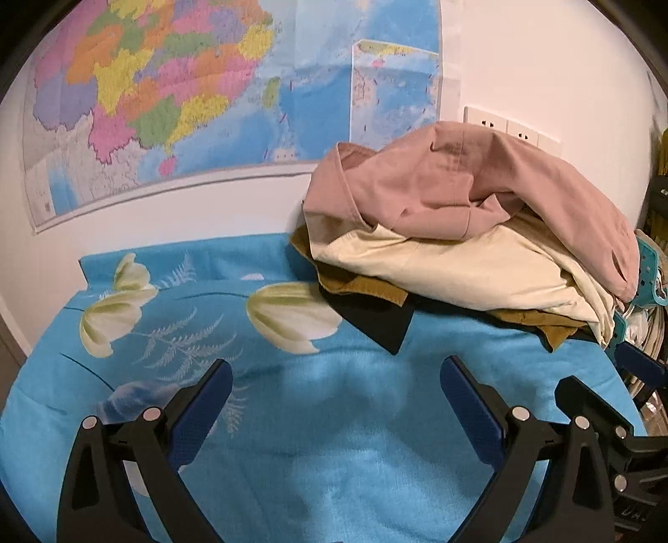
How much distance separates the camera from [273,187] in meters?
0.347

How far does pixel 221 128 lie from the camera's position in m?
0.285

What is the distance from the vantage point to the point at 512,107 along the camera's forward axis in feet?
0.874

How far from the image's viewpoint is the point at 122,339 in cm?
25.6

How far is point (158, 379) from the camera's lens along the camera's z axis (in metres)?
0.219

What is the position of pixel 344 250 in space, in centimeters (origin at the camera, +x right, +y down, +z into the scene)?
(1.0, -3.7, 24.3)

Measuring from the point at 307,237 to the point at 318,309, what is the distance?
9.5 cm

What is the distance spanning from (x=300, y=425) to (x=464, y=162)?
310mm

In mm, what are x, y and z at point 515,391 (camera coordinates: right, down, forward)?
(196, 110, 210)

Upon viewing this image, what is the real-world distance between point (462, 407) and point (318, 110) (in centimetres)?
35.8

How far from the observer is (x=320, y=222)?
0.264 meters

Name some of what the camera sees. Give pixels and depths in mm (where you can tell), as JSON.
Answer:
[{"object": "coloured map", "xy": [167, 92]}, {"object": "blue floral sheet", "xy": [292, 418], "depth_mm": 204}]

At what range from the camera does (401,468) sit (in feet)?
0.542

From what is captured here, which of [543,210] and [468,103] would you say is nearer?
[543,210]

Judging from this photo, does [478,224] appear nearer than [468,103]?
Yes

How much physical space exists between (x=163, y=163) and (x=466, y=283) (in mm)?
444

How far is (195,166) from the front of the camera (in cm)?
31.3
